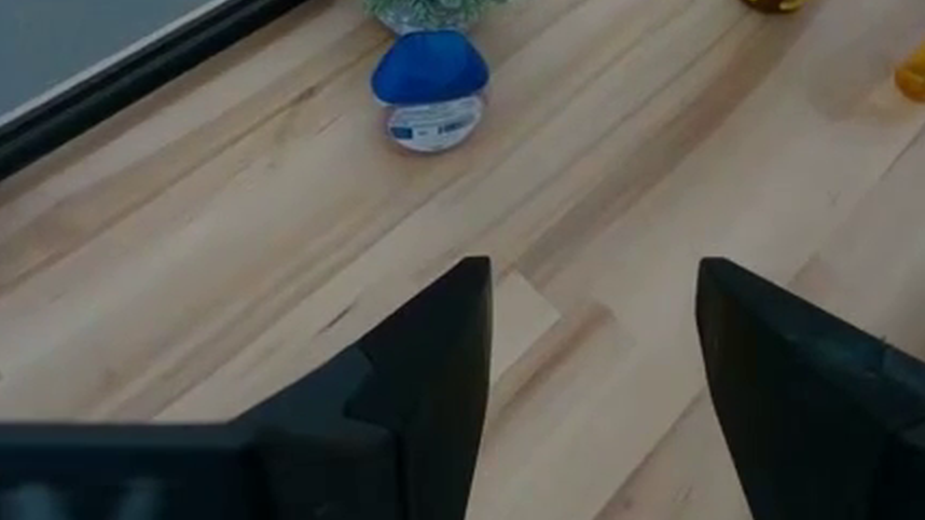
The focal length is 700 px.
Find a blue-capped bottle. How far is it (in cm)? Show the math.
Position in the image: (430, 80)
Edge pixels: (374, 91), (481, 91)
Span in the image = 481 − 374 = 107 px
True span ≈ 6.4 cm
Depth = focal length × true span / span in the image = 700 × 6.4 / 107 = 41.9 cm
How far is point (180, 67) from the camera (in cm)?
47.1
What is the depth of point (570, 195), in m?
0.481
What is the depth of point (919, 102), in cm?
56.6
